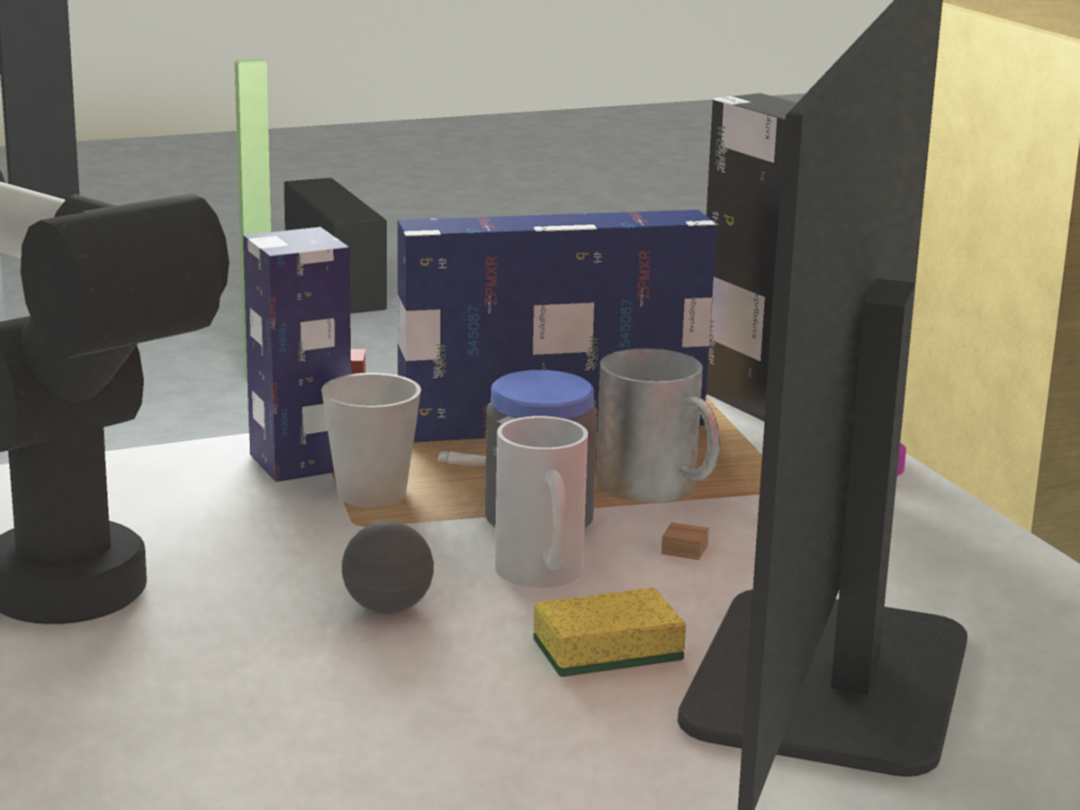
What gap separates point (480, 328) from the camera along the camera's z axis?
169.3 centimetres

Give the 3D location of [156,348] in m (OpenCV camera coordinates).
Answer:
(-0.820, -0.120, 4.145)

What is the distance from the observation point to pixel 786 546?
1.020m

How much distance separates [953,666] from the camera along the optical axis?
4.360 ft

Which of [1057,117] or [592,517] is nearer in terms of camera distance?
[592,517]

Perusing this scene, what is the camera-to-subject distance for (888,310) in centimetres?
119.8

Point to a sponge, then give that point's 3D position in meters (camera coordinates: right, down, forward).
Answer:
(608,632), at (0.047, 0.155, 1.322)

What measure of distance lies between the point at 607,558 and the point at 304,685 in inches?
11.72

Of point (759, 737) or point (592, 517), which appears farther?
point (592, 517)

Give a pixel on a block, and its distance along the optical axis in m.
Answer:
(685, 541), 1.501 m

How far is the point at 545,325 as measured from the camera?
1.705 m

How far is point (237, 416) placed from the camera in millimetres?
3783

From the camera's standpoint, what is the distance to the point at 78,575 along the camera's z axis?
137.2cm

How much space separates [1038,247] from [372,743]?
1739 mm

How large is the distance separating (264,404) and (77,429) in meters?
0.284

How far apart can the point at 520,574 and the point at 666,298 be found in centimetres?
37.1

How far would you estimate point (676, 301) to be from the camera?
1.724 m

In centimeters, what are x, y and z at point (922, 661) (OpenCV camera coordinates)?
(26.4, 17.6, 133.5)

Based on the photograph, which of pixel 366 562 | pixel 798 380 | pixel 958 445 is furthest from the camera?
pixel 958 445
